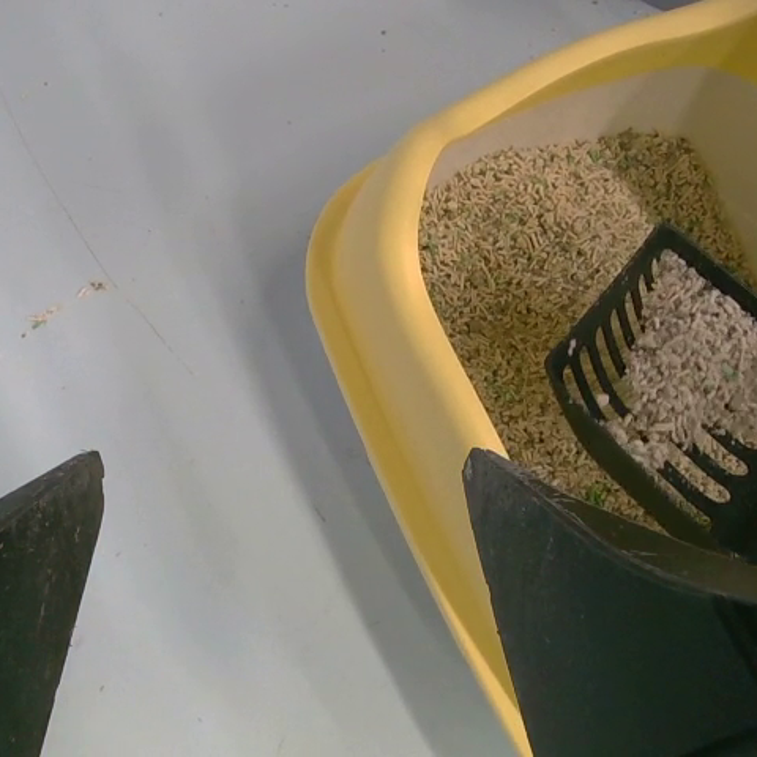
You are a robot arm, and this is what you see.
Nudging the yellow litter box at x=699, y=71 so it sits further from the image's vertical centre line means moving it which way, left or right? right
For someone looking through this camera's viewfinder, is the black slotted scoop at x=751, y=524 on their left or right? right
